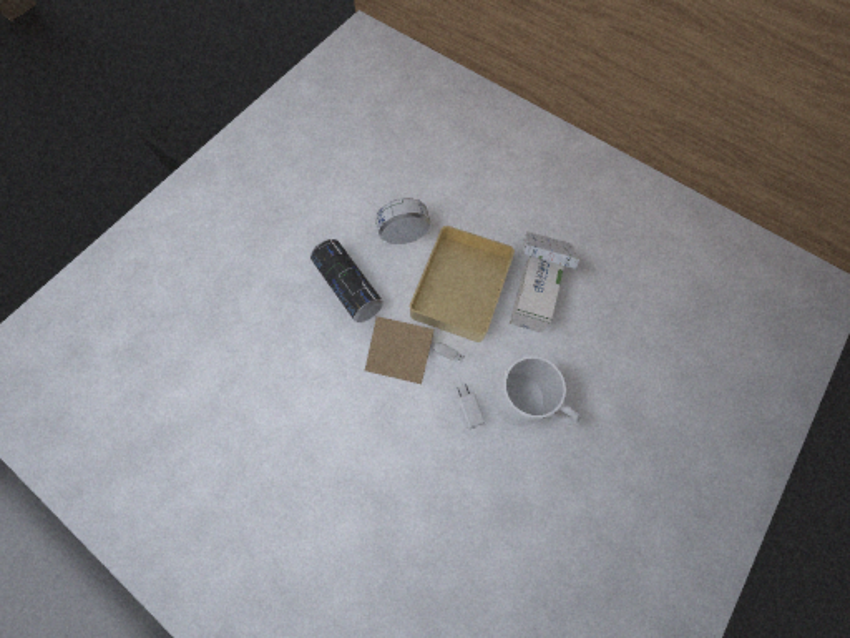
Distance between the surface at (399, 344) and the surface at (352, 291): 10.5 centimetres
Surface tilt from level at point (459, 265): 0 deg
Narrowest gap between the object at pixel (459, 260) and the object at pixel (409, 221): 1.7 centimetres
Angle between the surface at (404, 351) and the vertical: 69 deg
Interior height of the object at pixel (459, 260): 3.4 centimetres
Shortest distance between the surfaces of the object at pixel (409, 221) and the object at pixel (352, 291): 5.7 centimetres
